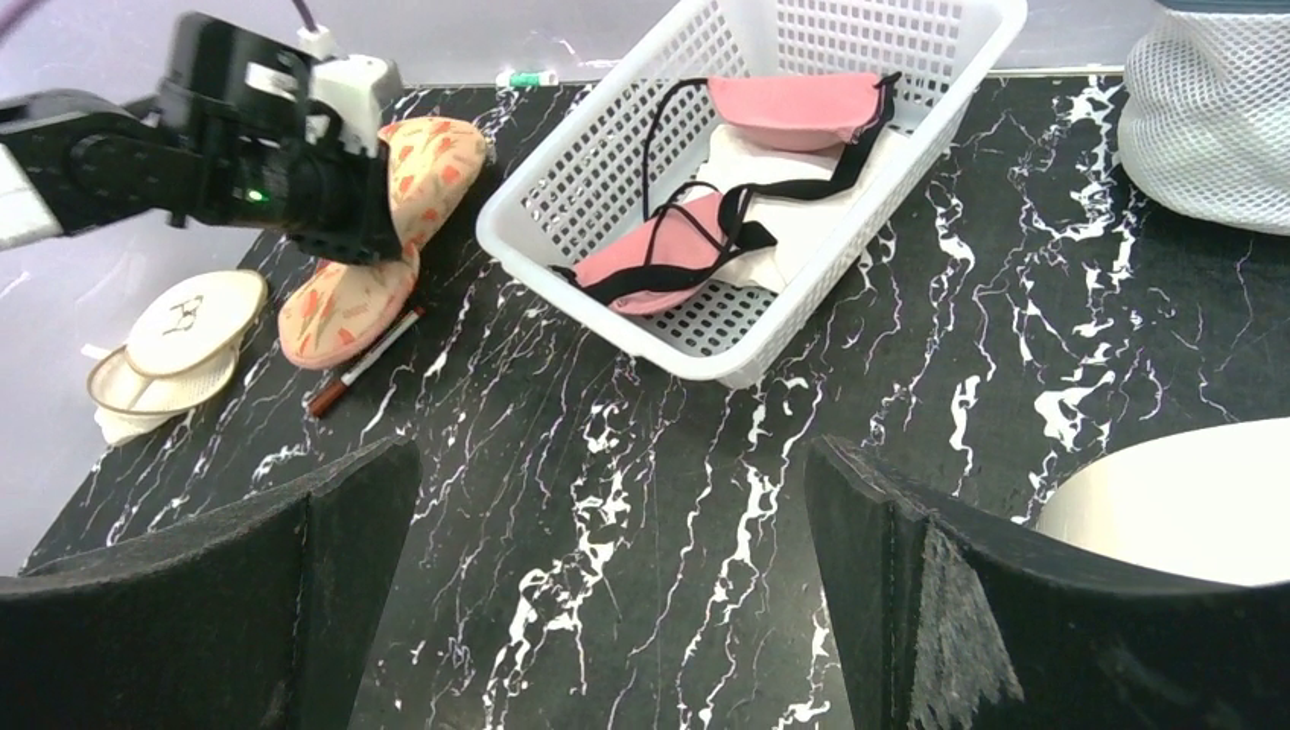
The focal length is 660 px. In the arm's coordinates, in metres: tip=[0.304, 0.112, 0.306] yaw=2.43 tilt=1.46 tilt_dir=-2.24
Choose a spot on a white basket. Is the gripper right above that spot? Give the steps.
White basket: at (562, 209)
Going straight down, the gripper lands at: (804, 654)
Gap right in the image ≈ -0.136 m
Gap up in the image ≈ 0.341 m
Image right, in the arm's axes = (cos(yaw), sin(yaw)) = (cos(2.43), sin(2.43)) = (-0.757, 0.653)
Image up, in the arm's axes = (-sin(yaw), cos(yaw)) = (-0.653, -0.757)
Move = gap right * image right + gap up * image up = -0.136 * (-0.757, 0.653) + 0.341 * (-0.653, -0.757) = (-0.120, -0.347) m
New position = tip + move = (0.304, 0.112) + (-0.120, -0.347) = (0.184, -0.235) m
Distance to move = sqrt((-0.120)^2 + (-0.347)^2) = 0.367 m
Lined up (within 0.02 m)? 0.367 >= 0.02, so no
